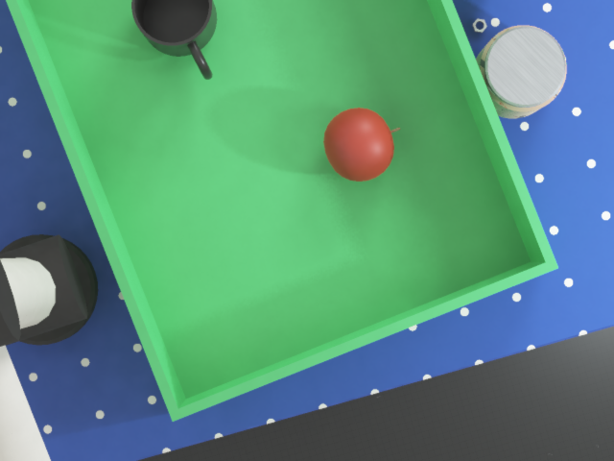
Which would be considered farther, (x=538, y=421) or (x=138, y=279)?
(x=538, y=421)

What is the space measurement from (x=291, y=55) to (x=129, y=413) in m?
0.403

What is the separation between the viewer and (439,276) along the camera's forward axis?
1907 mm

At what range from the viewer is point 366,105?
6.261 ft

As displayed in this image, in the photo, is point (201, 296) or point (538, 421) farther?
point (538, 421)

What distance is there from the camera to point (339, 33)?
6.264 feet

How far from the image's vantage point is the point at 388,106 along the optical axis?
190.8 cm

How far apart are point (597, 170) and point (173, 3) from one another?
1.536ft

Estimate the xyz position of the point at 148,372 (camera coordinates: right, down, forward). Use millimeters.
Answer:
(-163, 145, 1908)

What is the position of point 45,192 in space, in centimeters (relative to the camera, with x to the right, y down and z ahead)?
(-26.9, -3.9, 191.0)

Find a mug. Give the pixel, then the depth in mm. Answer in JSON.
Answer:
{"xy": [177, 27], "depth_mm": 1905}

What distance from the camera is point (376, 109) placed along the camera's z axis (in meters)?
1.908

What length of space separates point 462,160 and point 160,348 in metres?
0.364

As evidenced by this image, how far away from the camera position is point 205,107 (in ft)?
6.261

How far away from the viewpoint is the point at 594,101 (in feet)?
6.272

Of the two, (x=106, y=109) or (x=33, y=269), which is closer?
(x=33, y=269)

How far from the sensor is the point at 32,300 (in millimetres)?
1608

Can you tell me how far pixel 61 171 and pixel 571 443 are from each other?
3.241 feet
